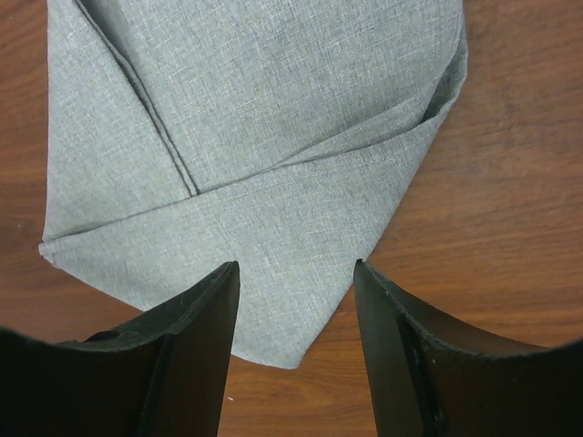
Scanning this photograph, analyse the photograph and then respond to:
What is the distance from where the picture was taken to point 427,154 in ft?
0.666

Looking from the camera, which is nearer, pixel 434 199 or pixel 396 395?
pixel 396 395

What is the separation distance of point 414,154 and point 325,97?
0.058 metres

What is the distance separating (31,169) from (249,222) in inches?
7.34

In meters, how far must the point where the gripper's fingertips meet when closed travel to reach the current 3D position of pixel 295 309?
0.136

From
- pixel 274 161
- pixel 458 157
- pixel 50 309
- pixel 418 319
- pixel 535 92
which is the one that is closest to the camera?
pixel 418 319

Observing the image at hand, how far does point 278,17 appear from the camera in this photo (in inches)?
7.33

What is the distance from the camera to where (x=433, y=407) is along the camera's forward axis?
64 mm

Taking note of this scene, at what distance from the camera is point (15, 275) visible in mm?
354

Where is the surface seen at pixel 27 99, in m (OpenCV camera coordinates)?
(-0.193, -0.089, 0.252)

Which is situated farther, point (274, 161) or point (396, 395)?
point (274, 161)

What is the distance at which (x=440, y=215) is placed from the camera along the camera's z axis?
0.218 meters

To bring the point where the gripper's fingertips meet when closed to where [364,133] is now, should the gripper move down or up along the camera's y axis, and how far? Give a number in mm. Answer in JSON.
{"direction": "up", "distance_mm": 67}

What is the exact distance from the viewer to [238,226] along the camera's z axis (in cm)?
25.2

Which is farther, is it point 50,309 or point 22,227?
point 50,309

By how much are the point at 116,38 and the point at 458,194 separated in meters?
0.225

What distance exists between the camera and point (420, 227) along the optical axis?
0.225 meters

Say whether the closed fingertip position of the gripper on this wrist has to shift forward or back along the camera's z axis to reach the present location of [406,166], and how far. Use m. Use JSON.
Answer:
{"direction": "forward", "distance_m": 0.041}

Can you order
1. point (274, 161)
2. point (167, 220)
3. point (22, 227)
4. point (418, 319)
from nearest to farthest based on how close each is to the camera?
point (418, 319)
point (274, 161)
point (167, 220)
point (22, 227)

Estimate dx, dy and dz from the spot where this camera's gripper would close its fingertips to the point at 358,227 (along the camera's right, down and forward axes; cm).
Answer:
(3.8, -1.6, 7.3)

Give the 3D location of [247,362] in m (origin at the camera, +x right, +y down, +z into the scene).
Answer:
(-0.048, 0.130, 0.336)

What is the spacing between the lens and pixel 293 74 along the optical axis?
19.8 cm

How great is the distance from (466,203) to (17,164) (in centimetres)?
33.4

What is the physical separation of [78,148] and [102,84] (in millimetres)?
57

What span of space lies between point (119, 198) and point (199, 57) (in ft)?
0.410

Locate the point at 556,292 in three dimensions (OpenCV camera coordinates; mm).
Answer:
(163, 43, 225)

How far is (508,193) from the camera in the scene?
20.3 cm
